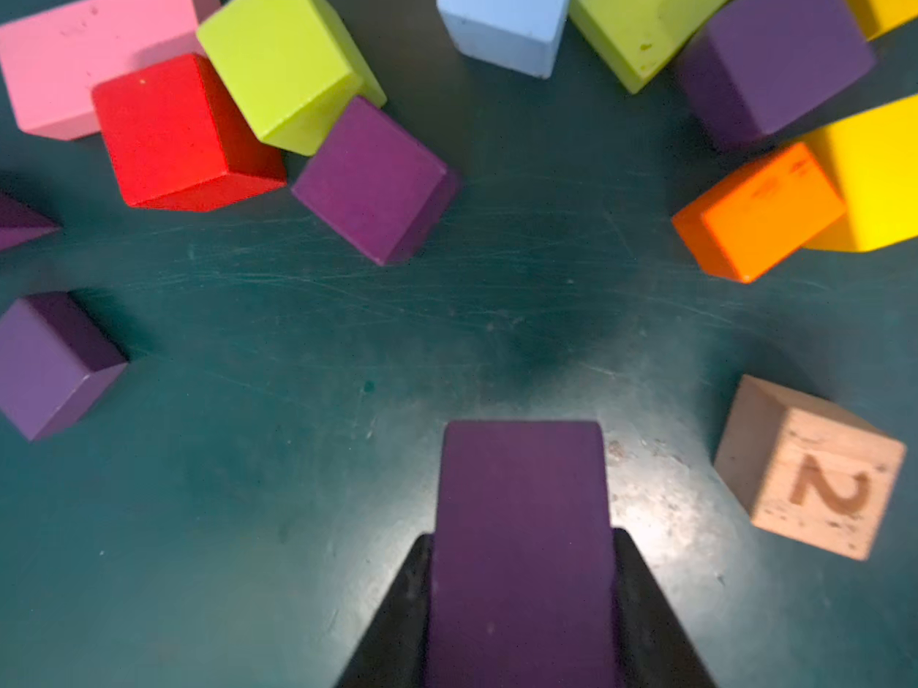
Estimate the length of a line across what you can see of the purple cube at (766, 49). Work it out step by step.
Actual size ≈ 3.0 cm
Opposite edges: (734, 0), (807, 112)
Size in the image = √((807 − 734)² + (112 − 0)²) = 134 px
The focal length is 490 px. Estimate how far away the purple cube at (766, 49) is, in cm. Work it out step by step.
Depth = focal length × actual size / size in the image = 490 × 3.0 / 134 = 11.0 cm
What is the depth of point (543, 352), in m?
0.15
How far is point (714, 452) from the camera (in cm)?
15.3
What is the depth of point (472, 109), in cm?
14.9
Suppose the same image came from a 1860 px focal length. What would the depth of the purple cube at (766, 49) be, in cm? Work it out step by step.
Depth = focal length × actual size / size in the image = 1860 × 3.0 / 134 = 41.6 cm
